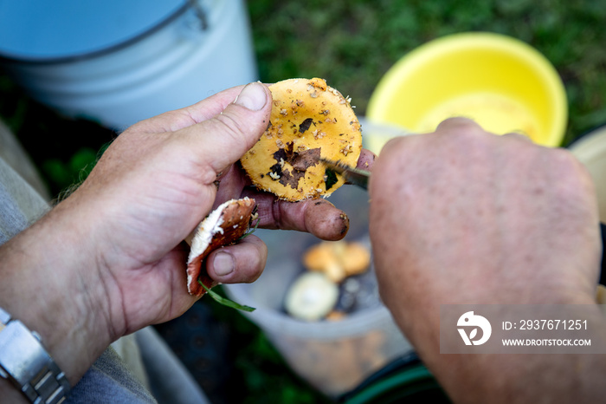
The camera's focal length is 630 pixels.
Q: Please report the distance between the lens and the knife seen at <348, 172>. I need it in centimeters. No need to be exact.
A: Maybe 39 cm.
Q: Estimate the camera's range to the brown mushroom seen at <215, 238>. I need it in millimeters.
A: It's 380 mm away.
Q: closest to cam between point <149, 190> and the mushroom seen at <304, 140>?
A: Point <149, 190> is the nearer one.
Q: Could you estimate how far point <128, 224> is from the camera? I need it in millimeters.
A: The depth is 366 mm.
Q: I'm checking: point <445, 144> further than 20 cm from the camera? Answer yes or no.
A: yes
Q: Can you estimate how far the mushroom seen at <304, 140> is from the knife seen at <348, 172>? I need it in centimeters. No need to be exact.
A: Estimated: 5 cm.
